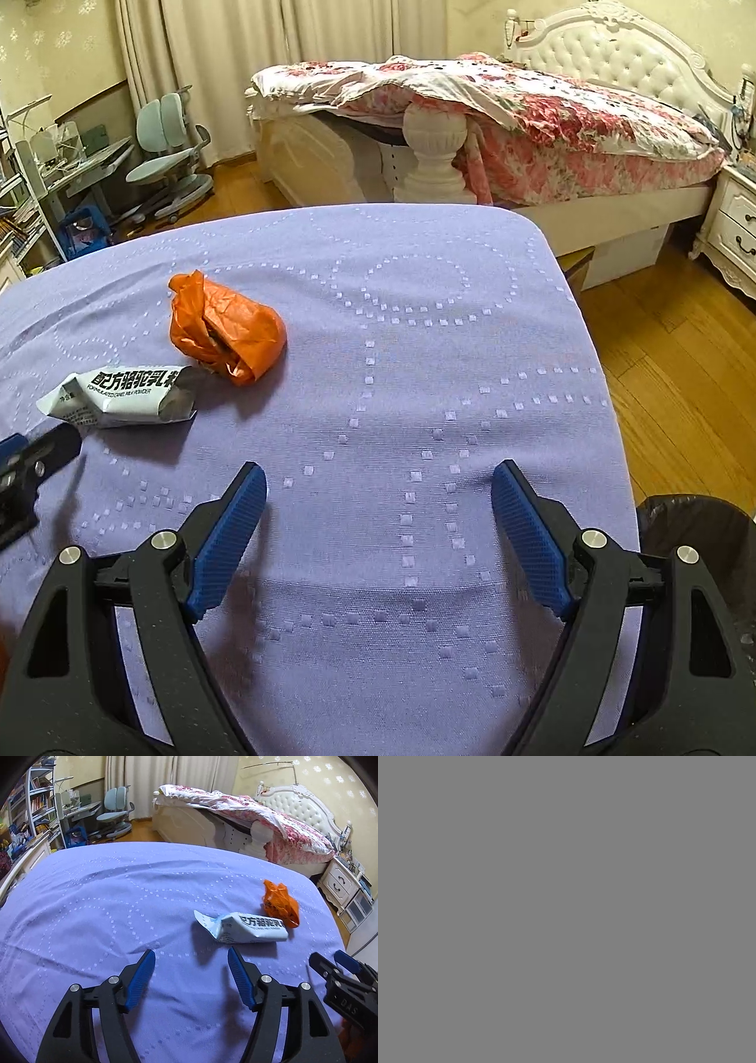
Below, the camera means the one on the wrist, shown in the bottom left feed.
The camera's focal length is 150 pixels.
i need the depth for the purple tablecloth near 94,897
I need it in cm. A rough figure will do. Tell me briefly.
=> Approximately 16 centimeters.
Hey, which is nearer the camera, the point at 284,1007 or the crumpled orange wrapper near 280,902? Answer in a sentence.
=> The closer one is the point at 284,1007.
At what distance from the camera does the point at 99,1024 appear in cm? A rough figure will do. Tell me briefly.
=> Depth: 8 centimeters.
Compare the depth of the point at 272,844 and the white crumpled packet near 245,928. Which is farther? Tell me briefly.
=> The point at 272,844.
